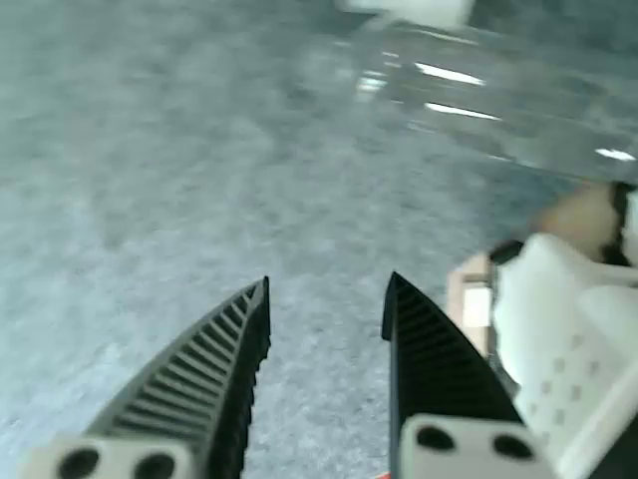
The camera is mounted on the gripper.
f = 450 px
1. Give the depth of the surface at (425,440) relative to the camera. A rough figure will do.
3 in.
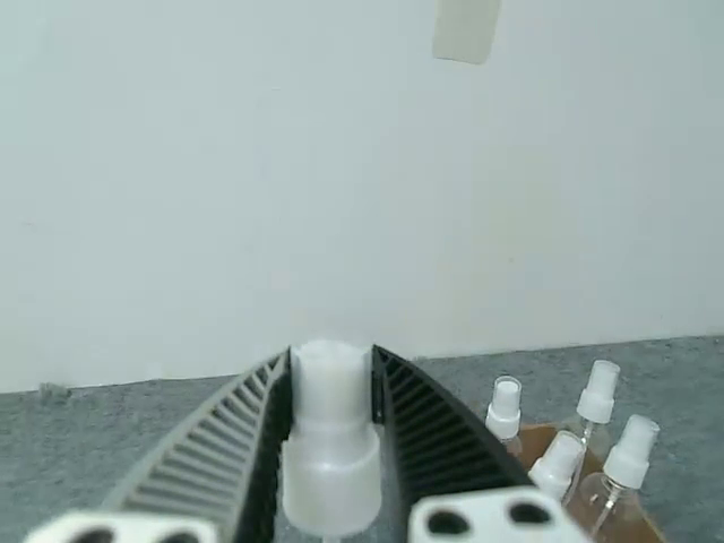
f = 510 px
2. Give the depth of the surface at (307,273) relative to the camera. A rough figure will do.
21 in.
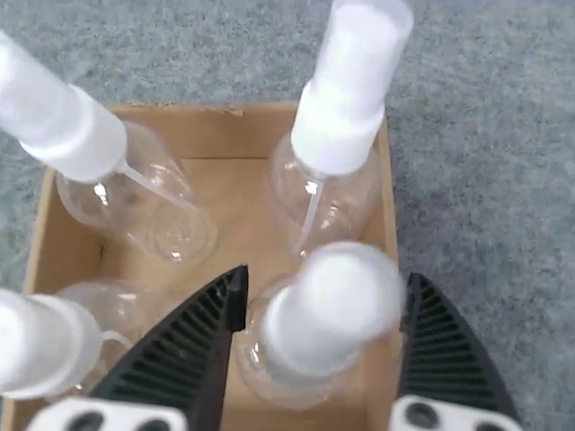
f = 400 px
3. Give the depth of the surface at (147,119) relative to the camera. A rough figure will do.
8 in.
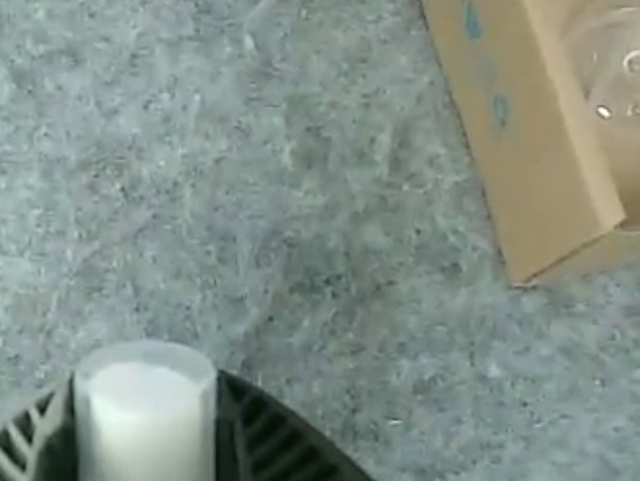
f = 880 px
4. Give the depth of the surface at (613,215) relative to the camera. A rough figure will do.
7 in.
